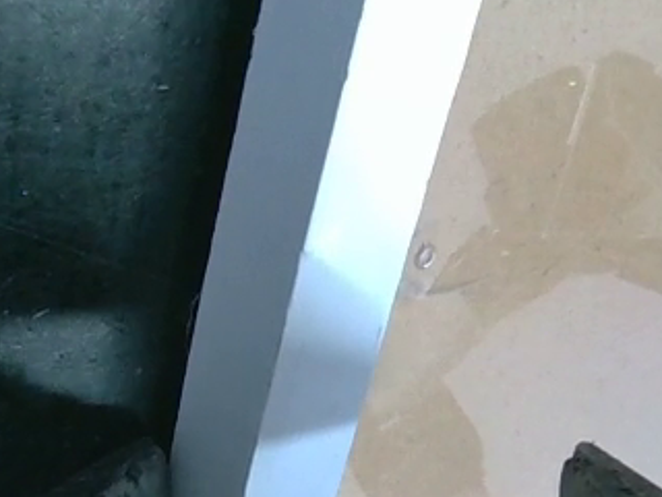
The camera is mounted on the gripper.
Q: Estimate how far from the lens the spot at (224, 369) is. Give it in m. Round it. Tell me briefly.
A: Maybe 0.13 m.
Q: Compute the depth of the spot at (400, 398) in camera coordinates. Give it in m. Round it. Tell me briefly.
A: It's about 0.18 m away.
Q: i need the depth for the spot at (7, 88)
Give it in m. Round it. Tell me briefly.
A: I'd say 0.11 m.
Q: Relative to the camera, is the spot at (478, 396) farther off than the spot at (613, 464)?
A: yes
Q: Is the gap between the camera and the spot at (414, 402) smaller than 0.1 m?
A: no
Q: Need depth of the spot at (350, 81) from the camera. Give it in m. Round it. Tell me briefly.
A: Estimated at 0.11 m.
